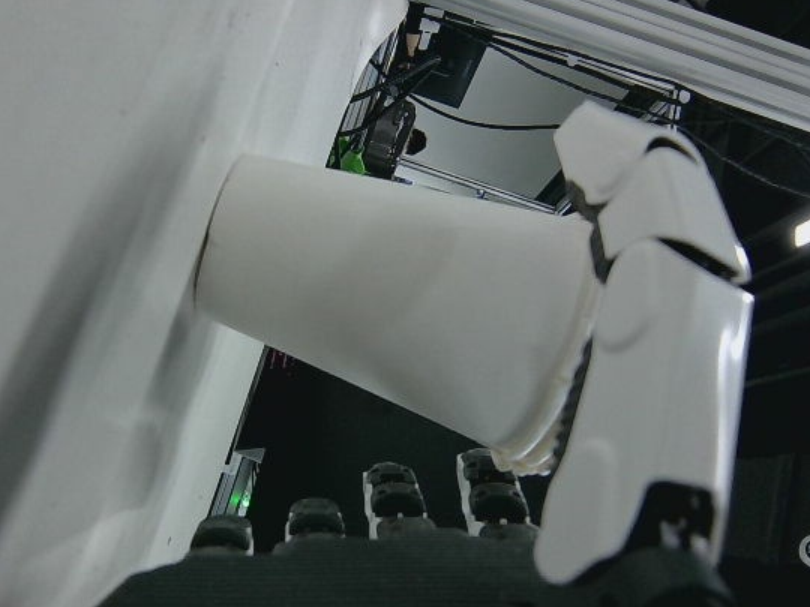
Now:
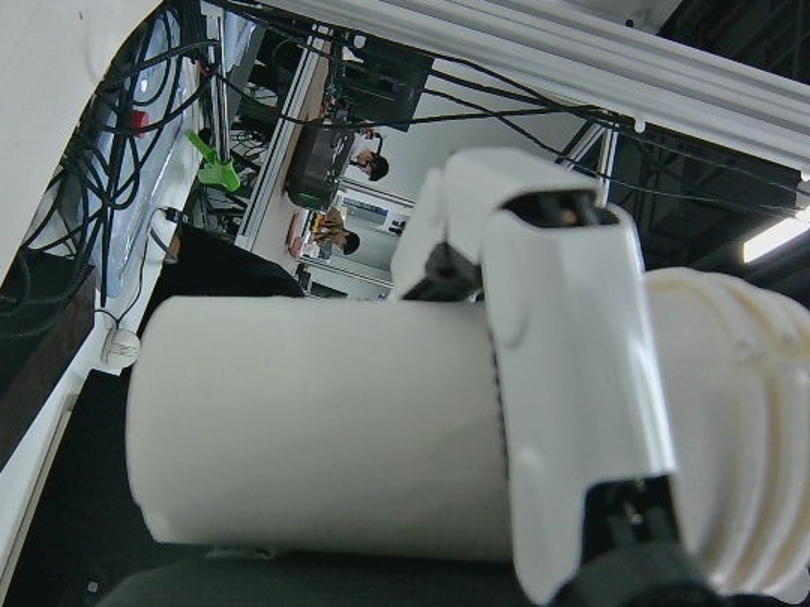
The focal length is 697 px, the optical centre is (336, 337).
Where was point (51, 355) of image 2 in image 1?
hidden
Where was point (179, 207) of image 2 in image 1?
hidden
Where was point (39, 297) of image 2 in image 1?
hidden
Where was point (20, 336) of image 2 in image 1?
hidden
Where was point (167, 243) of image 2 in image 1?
hidden
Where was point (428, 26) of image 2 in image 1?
[643, 48]
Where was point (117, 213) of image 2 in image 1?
hidden
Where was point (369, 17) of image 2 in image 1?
[589, 39]
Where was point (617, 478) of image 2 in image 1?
on the gripper
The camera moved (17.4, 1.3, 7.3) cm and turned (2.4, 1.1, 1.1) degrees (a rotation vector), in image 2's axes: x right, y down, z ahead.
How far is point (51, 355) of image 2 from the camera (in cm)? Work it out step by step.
Match in image 1: hidden, so can't triangulate
Estimated depth ≈ 61.5 cm
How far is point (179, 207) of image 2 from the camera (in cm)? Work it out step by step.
Match in image 1: hidden, so can't triangulate
Estimated depth ≈ 119.1 cm
